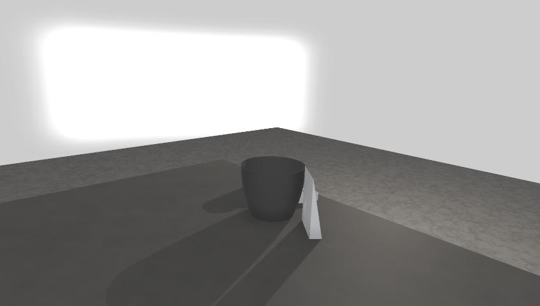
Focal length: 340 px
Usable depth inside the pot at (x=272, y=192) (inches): 4.9
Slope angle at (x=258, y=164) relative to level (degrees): 87
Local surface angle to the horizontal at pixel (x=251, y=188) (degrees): 83
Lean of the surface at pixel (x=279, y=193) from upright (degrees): 7
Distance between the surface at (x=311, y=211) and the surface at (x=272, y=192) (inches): 4.0
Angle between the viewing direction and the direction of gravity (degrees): 75
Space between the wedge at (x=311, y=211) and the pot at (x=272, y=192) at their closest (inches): 0.2
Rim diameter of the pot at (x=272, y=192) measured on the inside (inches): 6.1
